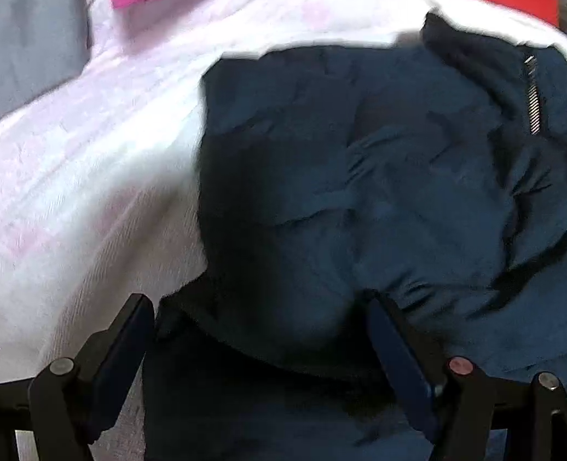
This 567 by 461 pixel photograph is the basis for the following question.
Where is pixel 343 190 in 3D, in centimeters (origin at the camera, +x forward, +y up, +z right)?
(13.7, 1.6, 2.5)

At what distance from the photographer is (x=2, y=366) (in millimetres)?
134

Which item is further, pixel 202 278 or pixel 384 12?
pixel 384 12

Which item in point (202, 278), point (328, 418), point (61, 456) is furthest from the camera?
point (202, 278)

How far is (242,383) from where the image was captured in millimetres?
124

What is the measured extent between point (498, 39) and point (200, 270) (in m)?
0.277

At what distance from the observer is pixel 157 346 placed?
5.42 inches

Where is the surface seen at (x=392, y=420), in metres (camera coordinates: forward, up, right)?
(0.113, -0.075, 0.044)

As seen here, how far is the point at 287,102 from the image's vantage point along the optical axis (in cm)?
17.3

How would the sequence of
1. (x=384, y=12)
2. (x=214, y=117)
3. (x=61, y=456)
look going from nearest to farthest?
(x=61, y=456)
(x=214, y=117)
(x=384, y=12)

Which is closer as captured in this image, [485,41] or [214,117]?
[214,117]

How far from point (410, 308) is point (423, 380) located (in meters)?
0.055

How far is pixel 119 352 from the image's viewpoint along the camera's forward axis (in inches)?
3.27

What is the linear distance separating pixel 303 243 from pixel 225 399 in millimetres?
70

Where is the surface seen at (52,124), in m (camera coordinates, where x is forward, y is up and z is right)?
(0.243, 0.095, -0.210)

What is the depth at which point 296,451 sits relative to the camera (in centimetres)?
11.0

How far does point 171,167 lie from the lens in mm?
197

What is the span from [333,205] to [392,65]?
158 mm

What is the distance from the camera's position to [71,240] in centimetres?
17.3

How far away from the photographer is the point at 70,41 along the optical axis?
27.7cm

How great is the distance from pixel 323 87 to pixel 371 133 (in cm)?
5.1

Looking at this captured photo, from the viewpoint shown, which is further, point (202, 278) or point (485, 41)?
point (485, 41)

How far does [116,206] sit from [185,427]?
13.2 cm
